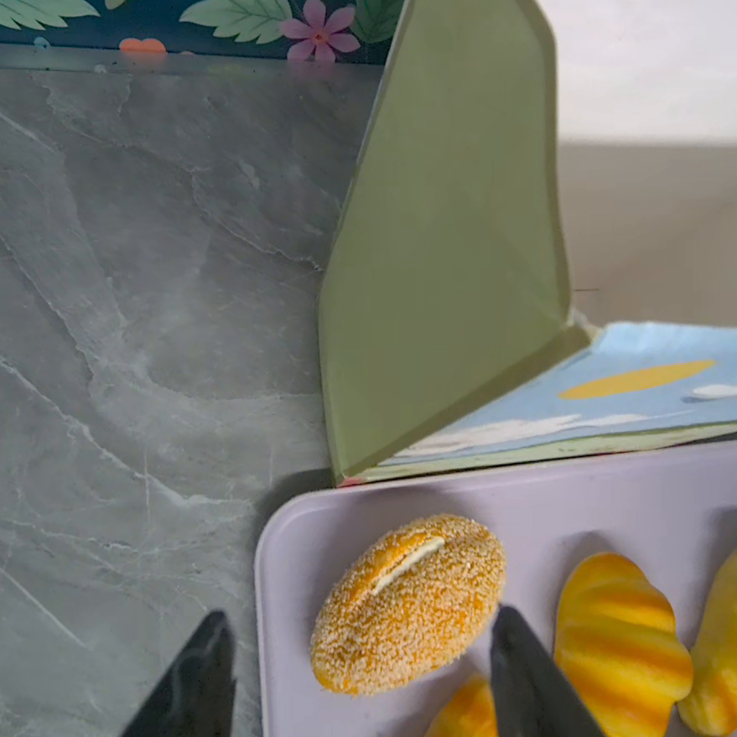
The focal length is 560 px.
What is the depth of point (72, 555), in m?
0.294
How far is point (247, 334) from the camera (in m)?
0.350
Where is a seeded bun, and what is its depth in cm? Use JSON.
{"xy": [404, 604], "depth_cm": 26.9}
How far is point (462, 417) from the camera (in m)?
0.130
